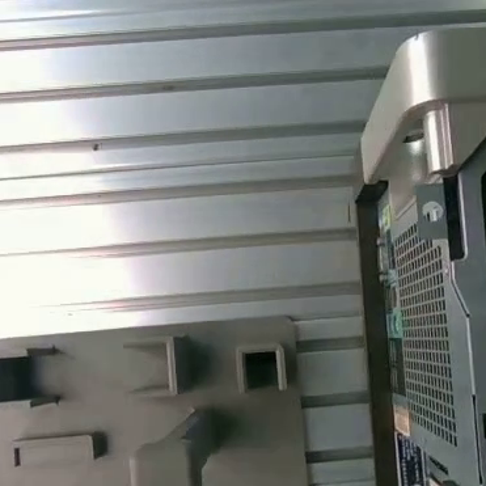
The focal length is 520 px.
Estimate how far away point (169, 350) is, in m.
0.33
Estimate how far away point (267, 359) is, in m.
0.35
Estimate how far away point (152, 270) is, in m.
0.38
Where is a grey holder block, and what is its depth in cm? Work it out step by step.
Pixel: (167, 467)
Edge pixels: (130, 463), (205, 463)
Apparent size = 205 - 130 = 75 px
True size: about 3.3 cm
Distance = focal length * true size / apparent size = 520 * 3.3 / 75 = 22.9 cm
